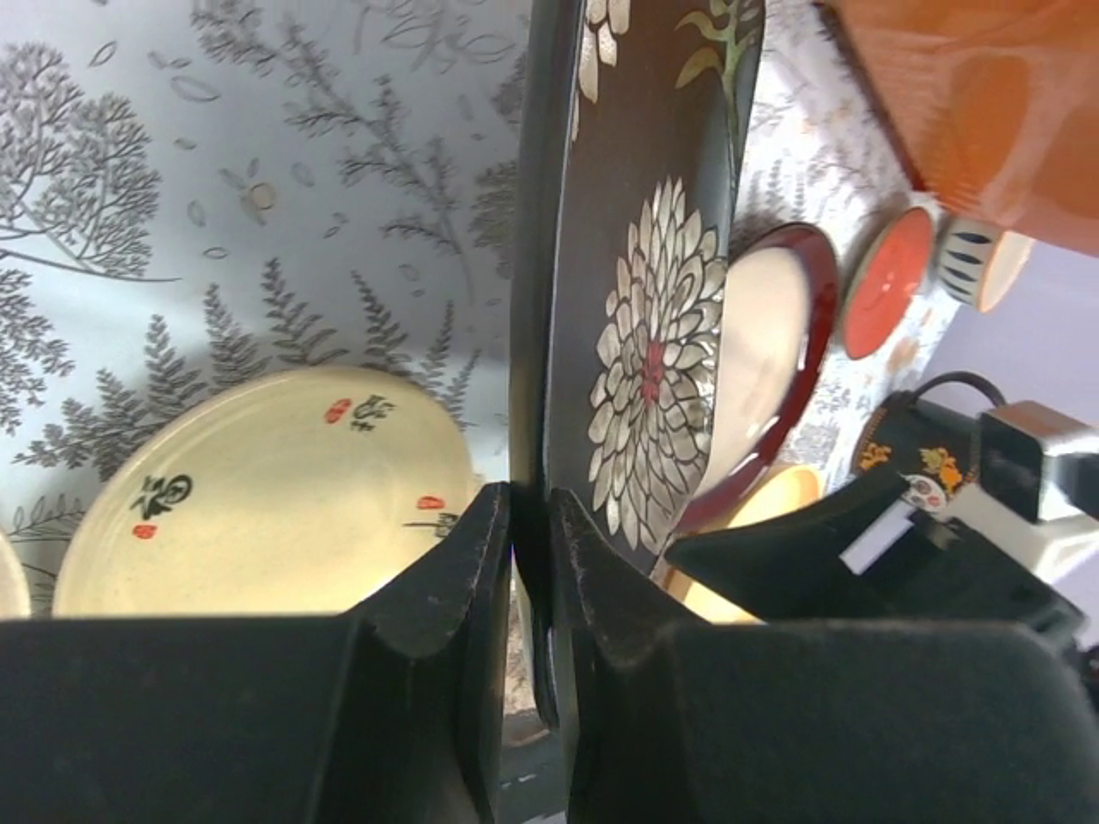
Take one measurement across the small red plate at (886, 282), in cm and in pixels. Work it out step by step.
True span ≈ 11.8 cm
Edges: (848, 356), (922, 209)
Span in the image = √((922 − 848)² + (356 − 209)²) = 165 px
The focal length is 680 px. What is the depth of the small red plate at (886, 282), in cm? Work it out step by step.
Depth = focal length × true span / span in the image = 680 × 11.8 / 165 = 48.6 cm
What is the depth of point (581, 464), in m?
0.19
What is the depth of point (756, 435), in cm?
48.0
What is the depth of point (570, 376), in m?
0.17
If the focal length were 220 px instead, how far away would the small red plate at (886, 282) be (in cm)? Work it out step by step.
Depth = focal length × true span / span in the image = 220 × 11.8 / 165 = 15.7 cm
